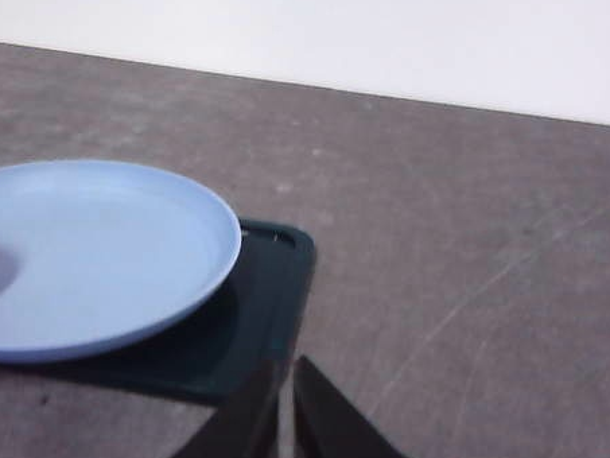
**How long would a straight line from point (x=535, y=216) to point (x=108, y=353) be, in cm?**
about 34.5 centimeters

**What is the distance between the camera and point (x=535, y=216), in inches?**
about 19.2 inches

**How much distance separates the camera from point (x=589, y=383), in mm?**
about 327 millimeters

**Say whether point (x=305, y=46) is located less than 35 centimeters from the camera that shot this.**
no

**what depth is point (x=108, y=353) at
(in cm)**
about 29.4 centimeters

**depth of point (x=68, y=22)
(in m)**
about 0.725 meters

